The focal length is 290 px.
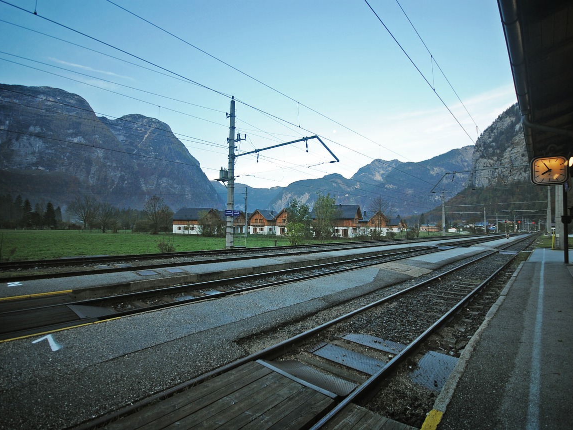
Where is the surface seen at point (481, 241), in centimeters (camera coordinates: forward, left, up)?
(4168, -2853, -387)

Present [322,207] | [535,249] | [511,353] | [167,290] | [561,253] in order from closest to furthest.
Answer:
1. [511,353]
2. [167,290]
3. [561,253]
4. [535,249]
5. [322,207]

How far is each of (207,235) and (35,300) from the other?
4714cm

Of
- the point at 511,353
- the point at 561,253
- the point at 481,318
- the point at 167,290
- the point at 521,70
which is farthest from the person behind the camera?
the point at 561,253

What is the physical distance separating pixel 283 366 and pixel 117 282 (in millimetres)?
6901

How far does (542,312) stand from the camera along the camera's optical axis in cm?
654

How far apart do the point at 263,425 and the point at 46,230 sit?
64.0m

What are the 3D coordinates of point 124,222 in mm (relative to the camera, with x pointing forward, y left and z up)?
(68748, 36684, -1588)

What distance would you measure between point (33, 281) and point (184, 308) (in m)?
5.73

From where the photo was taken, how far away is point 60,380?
374cm

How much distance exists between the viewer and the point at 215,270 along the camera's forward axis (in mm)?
11188

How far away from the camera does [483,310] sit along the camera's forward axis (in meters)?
7.51

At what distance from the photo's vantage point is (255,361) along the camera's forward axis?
13.7 feet

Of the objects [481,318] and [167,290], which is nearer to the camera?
[481,318]

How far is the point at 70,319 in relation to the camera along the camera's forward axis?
611 centimetres

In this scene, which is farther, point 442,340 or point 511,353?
point 442,340

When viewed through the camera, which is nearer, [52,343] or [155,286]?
[52,343]

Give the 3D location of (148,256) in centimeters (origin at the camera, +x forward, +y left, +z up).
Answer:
(1618, 737, -221)

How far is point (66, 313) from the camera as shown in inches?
252

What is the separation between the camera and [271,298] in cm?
787

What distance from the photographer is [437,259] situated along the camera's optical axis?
56.9 feet

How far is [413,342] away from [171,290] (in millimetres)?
6463

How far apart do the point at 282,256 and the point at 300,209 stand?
28680mm
